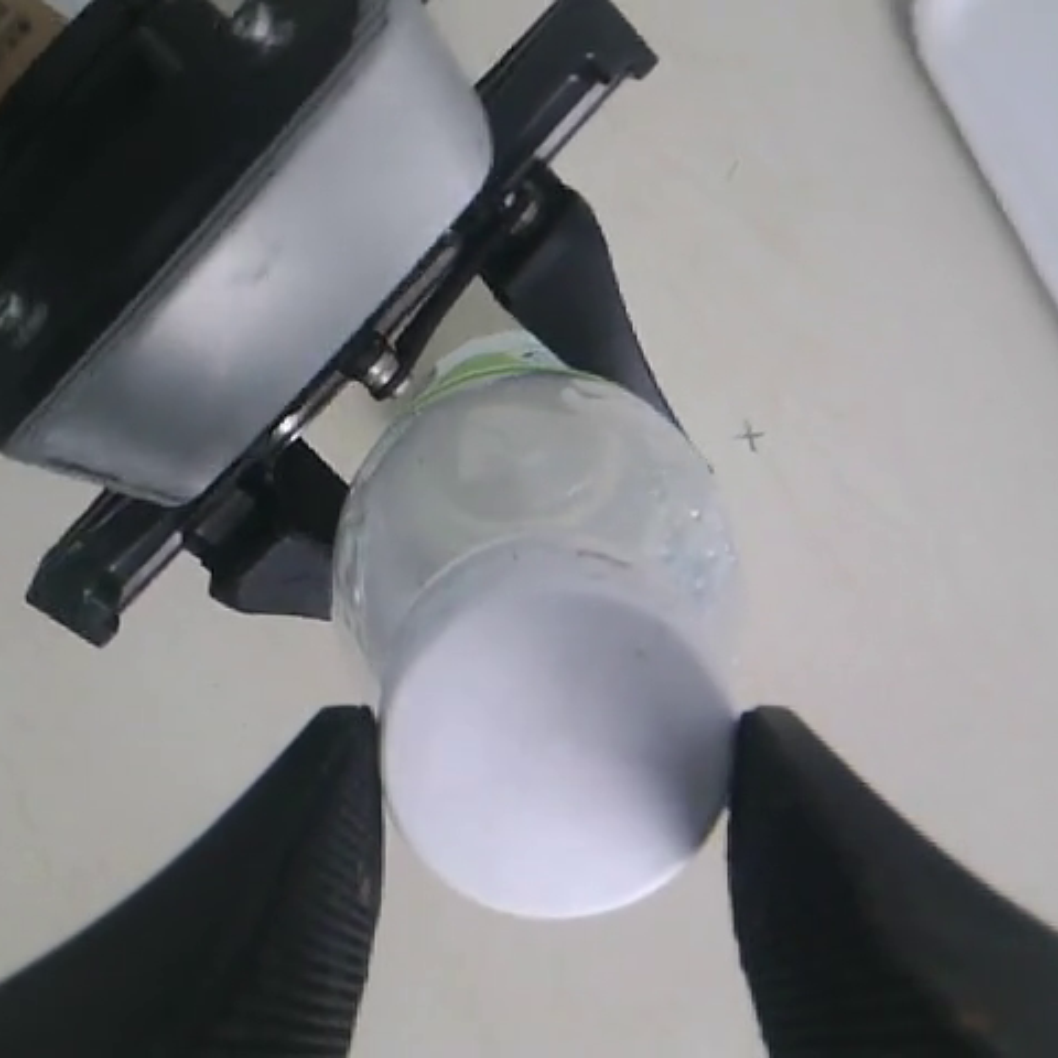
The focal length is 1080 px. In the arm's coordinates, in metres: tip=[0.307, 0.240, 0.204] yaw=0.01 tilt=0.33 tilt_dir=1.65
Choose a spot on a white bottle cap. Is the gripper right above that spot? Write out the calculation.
White bottle cap: at (560, 717)
Spot straight below the gripper: (553, 571)
Offset right in the picture ≈ 0.000 m
Offset up in the picture ≈ 0.009 m (as if seen from straight overhead; perspective puts the point's pixel below the landing spot)
Picture right, in the arm's axes = (cos(yaw), sin(yaw)) = (cos(0.01), sin(0.01)) = (1.000, 0.010)
Picture up, in the arm's axes = (-sin(yaw), cos(yaw)) = (-0.010, 1.000)
Move = offset right * picture right + offset up * picture up = 0.000 * (1.000, 0.010) + 0.009 * (-0.010, 1.000) = (0.000, 0.009) m
New position = tip + move = (0.307, 0.240) + (0.000, 0.009) = (0.307, 0.249) m
Length of the move = sqrt(0.000^2 + 0.009^2) = 0.009 m
Lined up (within 0.02 m)? 0.009 < 0.02, so yes
